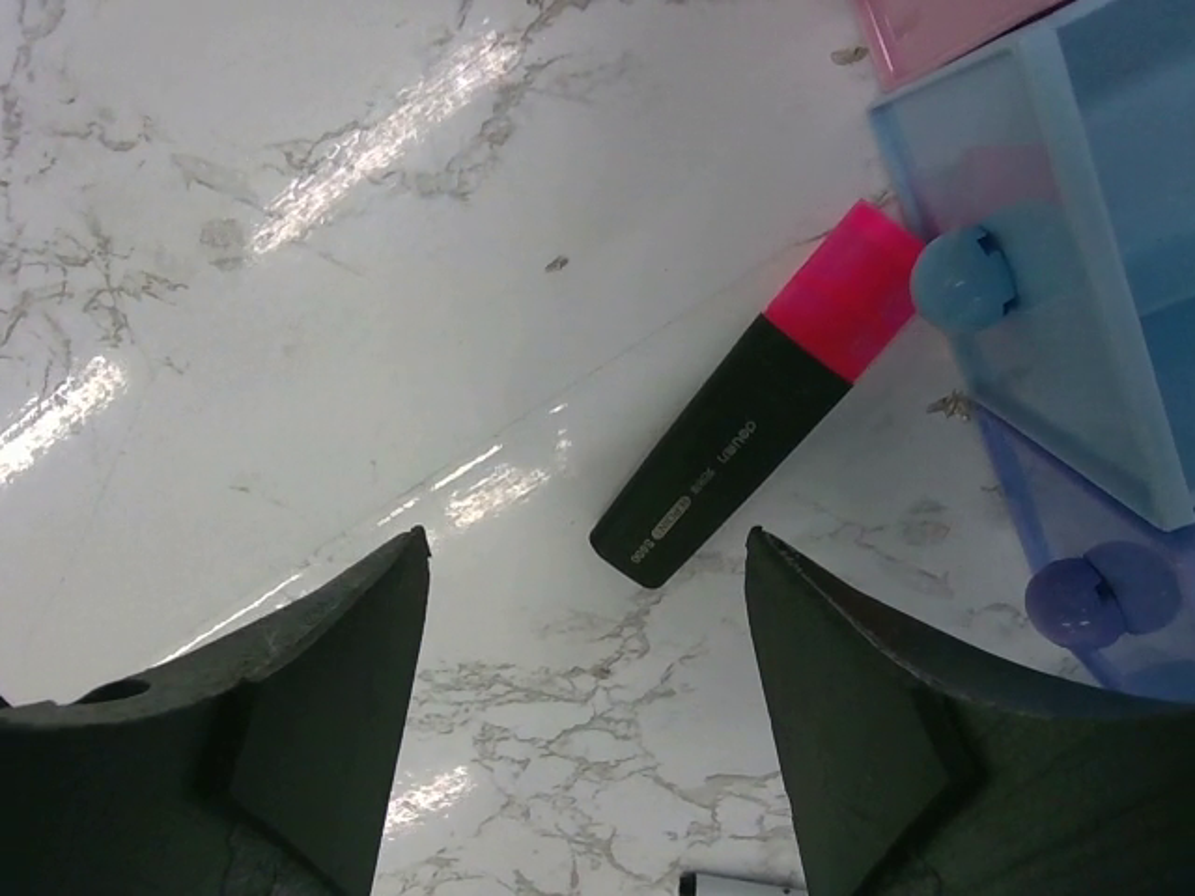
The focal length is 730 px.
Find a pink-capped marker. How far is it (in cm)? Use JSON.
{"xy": [757, 420], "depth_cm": 17.0}
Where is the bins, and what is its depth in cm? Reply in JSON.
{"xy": [1102, 280], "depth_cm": 10.5}
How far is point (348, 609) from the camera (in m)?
0.102
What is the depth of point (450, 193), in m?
0.175
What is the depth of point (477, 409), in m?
0.192
